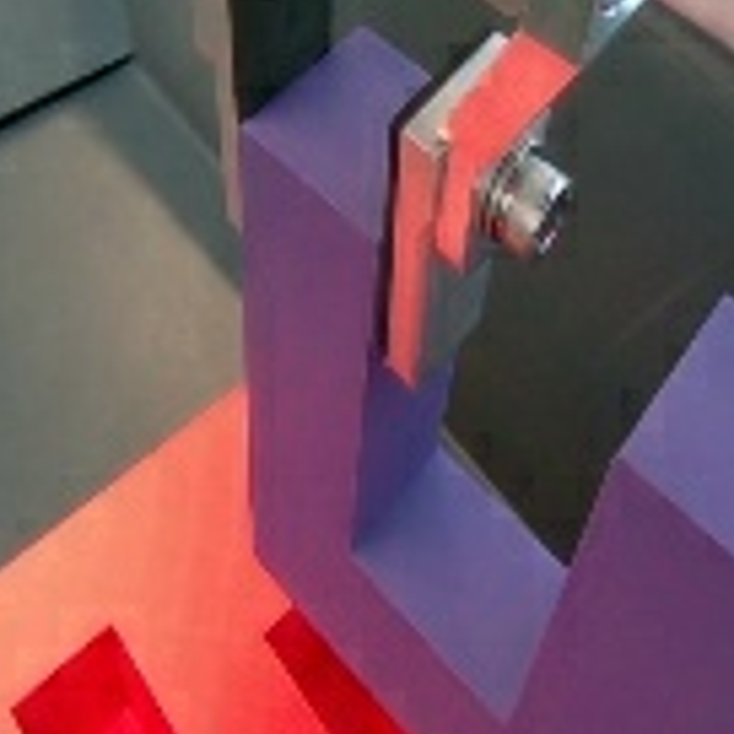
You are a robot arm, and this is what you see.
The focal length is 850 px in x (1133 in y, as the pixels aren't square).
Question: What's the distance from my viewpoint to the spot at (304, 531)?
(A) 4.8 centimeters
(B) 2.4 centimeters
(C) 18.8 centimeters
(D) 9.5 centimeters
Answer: (C) 18.8 centimeters

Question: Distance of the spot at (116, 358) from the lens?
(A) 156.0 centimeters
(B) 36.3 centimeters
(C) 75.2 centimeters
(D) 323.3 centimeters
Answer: (B) 36.3 centimeters

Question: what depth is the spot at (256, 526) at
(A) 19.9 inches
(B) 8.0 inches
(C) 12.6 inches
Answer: (B) 8.0 inches

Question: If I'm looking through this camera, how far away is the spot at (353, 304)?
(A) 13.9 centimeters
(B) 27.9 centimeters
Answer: (A) 13.9 centimeters

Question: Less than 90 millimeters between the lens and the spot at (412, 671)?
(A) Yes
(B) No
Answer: (B) No

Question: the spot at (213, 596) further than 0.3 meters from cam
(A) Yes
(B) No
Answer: (B) No

